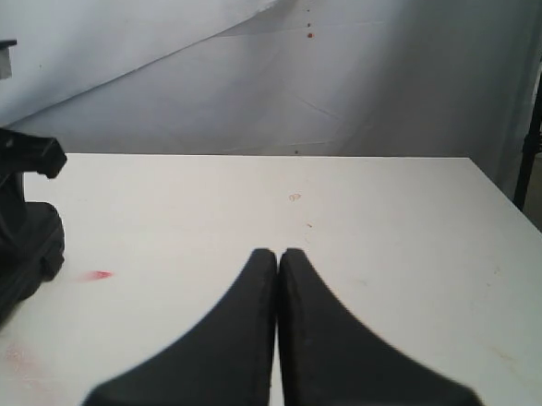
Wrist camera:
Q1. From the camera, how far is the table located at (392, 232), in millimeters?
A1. That's 526 millimeters.

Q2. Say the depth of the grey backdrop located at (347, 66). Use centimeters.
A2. Roughly 94 centimeters.

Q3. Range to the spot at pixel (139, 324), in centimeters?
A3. Somewhere near 40 centimeters.

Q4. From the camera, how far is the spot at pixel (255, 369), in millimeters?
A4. Somewhere near 63 millimeters.

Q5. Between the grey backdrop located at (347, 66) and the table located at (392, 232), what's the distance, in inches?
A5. Roughly 20 inches.

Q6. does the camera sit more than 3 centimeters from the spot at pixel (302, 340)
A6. yes

